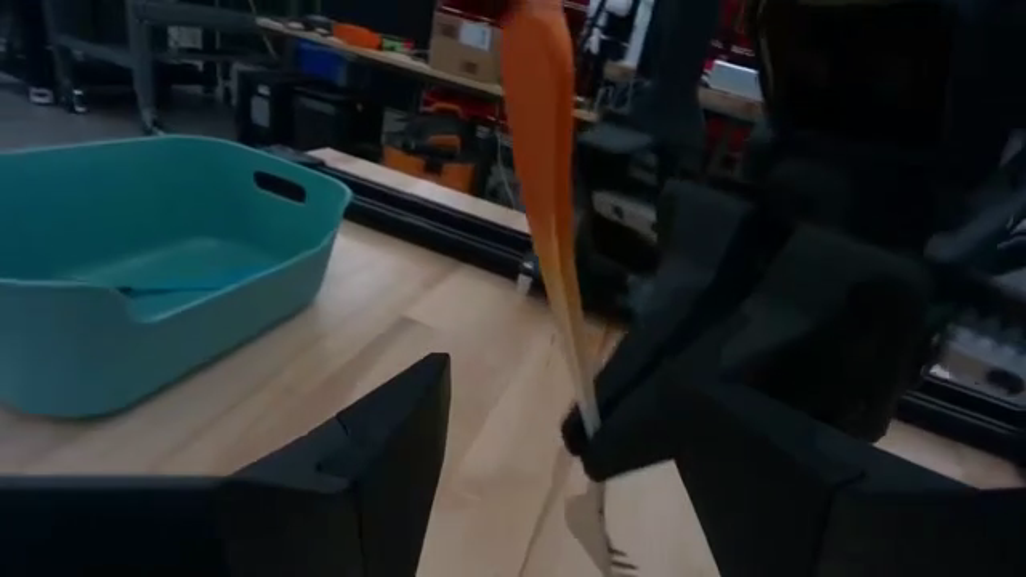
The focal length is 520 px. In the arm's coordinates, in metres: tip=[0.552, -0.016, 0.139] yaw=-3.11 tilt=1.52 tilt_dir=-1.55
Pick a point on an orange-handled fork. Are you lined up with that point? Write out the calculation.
Orange-handled fork: pixel (542, 177)
Spot straight below the gripper: below the picture
Error right in the picture ≈ -0.018 m
Error up in the picture ≈ -0.013 m (measured parallel to the ground, though from here the point appears above the landing spot)
Picture right, in the arm's axes = (cos(yaw), sin(yaw)) = (cos(-3.11), sin(-3.11)) = (-1.000, -0.032)
Picture up, in the arm's axes = (-sin(yaw), cos(yaw)) = (0.032, -1.000)
Move = error right × picture right + error up × picture up = -0.018 × (-1.000, -0.032) + (-0.013) × (0.032, -1.000) = (0.018, 0.014) m
Target = tip + move = (0.552, -0.016) + (0.018, 0.014) = (0.570, -0.002) m
Length of the move = √(0.018² + 0.014²) = 0.023 m
Lined up (within 0.02 m)? 0.023 ≥ 0.02, so no
